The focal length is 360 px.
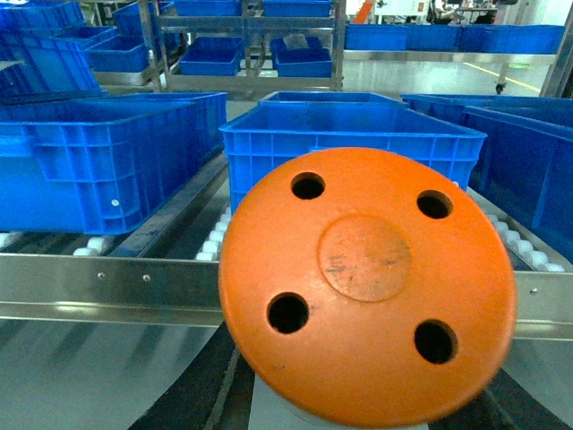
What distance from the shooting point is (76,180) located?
0.484 metres

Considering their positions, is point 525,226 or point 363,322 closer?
point 363,322

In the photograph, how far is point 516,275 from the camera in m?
0.423

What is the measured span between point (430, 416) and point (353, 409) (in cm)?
1.4

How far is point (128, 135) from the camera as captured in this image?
20.06 inches

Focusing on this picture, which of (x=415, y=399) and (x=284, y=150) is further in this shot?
(x=284, y=150)

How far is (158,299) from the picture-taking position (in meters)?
0.457

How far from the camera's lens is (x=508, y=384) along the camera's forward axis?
76 millimetres

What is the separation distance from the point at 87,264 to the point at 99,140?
16.1 cm

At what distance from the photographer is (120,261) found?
17.06 inches

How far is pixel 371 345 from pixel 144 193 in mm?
557

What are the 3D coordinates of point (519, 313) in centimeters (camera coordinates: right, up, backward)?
(29.3, -11.6, -46.2)

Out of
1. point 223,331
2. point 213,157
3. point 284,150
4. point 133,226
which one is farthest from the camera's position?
point 213,157

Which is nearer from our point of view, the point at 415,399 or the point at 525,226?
the point at 415,399

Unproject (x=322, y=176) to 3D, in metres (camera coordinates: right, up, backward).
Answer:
(0.007, 0.011, -0.081)

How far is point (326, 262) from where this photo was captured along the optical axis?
0.078 meters

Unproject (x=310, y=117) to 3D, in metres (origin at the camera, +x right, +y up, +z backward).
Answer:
(0.041, 0.241, -0.821)

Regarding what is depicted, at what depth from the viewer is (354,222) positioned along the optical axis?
79 millimetres

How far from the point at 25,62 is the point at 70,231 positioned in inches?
28.61

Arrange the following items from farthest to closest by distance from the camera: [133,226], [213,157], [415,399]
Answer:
[213,157] → [133,226] → [415,399]

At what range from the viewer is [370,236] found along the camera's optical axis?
78 millimetres

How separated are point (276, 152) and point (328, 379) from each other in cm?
39.0
